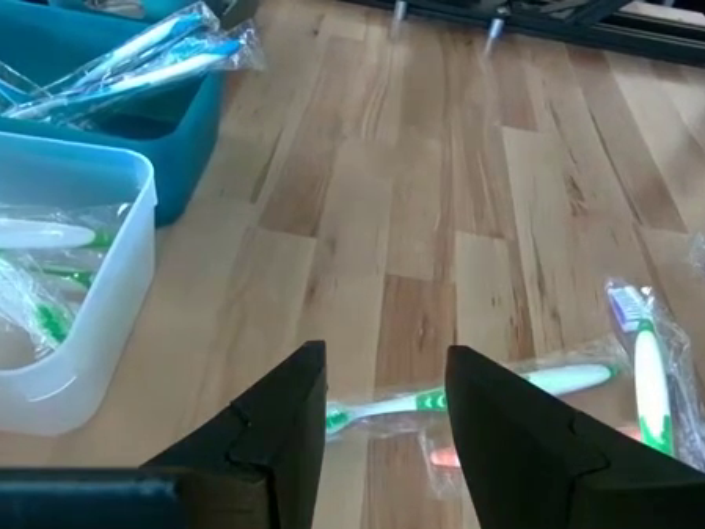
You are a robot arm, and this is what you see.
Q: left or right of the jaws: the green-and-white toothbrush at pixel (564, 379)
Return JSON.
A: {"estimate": "right"}
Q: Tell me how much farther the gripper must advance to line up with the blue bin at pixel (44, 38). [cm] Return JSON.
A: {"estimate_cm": 28.6}
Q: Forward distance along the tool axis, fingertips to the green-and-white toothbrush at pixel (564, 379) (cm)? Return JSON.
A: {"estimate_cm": 14.1}
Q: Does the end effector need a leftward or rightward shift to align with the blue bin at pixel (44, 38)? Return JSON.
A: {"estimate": "left"}
